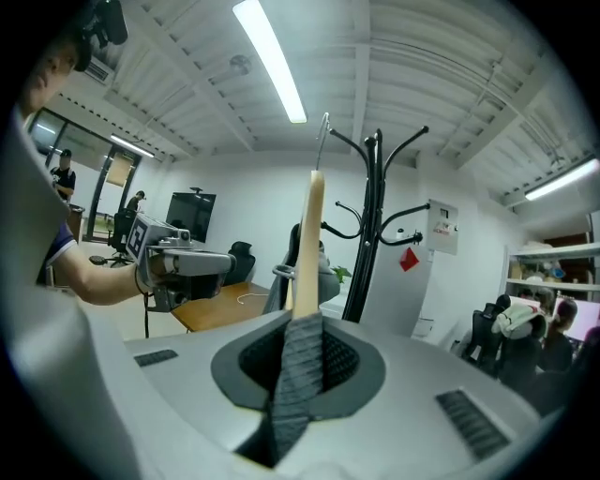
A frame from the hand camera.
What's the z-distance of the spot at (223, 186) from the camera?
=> It's 217.9 cm away.
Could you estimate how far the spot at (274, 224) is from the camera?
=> Its depth is about 186.8 cm.
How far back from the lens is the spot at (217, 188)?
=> 220.6 cm or so.
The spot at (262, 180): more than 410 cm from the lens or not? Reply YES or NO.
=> NO
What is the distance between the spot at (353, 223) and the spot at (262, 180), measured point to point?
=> It's about 144.0 cm.
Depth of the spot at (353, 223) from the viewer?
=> Around 163.1 cm.
